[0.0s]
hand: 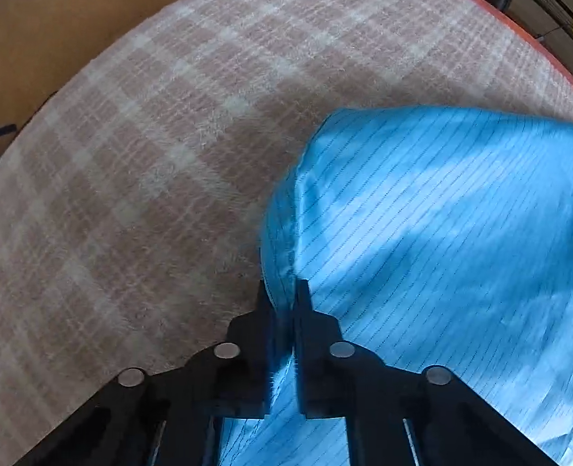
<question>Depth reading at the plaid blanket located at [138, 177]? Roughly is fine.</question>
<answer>In camera coordinates, the plaid blanket located at [138, 177] has a depth of 6 inches.</answer>
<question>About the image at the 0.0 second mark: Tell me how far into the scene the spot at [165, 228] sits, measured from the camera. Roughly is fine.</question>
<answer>Along the camera's viewing axis, the spot at [165, 228] is 5 inches out.</answer>
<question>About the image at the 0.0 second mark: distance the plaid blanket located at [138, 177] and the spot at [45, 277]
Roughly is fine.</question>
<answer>A straight line from the plaid blanket located at [138, 177] to the spot at [45, 277] would be 3 inches long.</answer>
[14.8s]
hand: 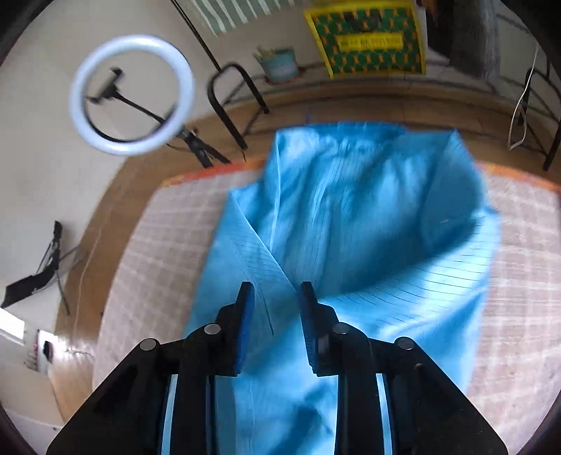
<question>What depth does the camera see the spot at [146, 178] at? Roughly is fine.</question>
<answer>The spot at [146, 178] appears at a camera distance of 55 inches.</answer>
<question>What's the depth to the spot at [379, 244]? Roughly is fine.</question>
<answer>The estimated depth of the spot at [379, 244] from the camera is 7 inches.</answer>
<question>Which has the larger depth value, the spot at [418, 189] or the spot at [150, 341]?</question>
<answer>For the spot at [418, 189] versus the spot at [150, 341], the deeper object is the spot at [418, 189].</answer>
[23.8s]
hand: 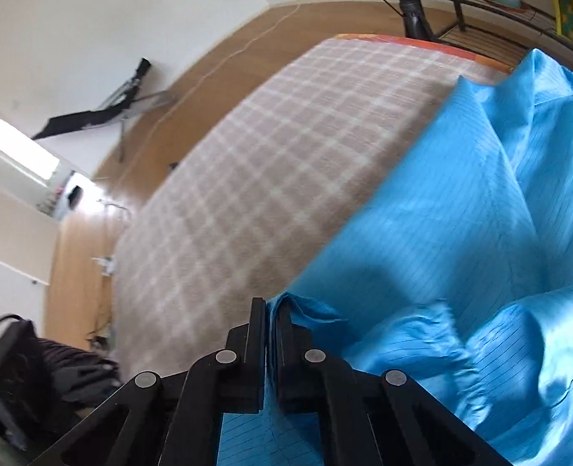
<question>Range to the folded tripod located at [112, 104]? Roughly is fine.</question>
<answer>The picture puts the folded tripod located at [112, 104] at a depth of 64 inches.</answer>
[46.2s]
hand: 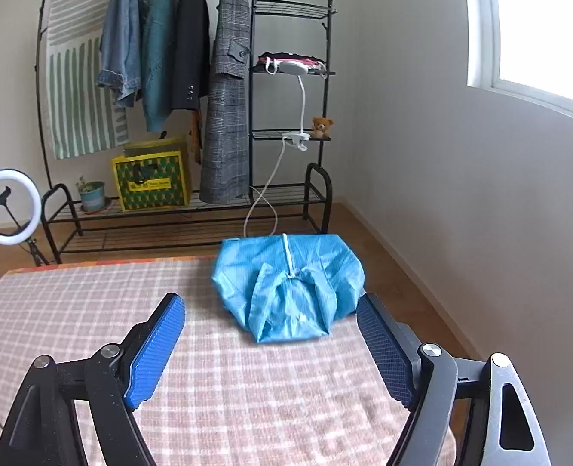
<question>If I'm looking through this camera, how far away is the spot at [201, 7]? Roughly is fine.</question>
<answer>The spot at [201, 7] appears at a camera distance of 26 inches.</answer>
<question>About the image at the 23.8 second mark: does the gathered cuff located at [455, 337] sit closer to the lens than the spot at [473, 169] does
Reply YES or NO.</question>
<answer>YES</answer>
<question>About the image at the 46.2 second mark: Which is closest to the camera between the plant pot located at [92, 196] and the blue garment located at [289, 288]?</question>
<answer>Of the plant pot located at [92, 196] and the blue garment located at [289, 288], the camera is closer to the blue garment.</answer>
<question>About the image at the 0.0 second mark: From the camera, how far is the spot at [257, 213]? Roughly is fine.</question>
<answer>The camera sees the spot at [257, 213] at a depth of 6 inches.</answer>
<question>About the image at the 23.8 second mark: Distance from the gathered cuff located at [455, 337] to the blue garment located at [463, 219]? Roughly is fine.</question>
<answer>The Euclidean distance from the blue garment located at [463, 219] to the gathered cuff located at [455, 337] measures 3 inches.</answer>
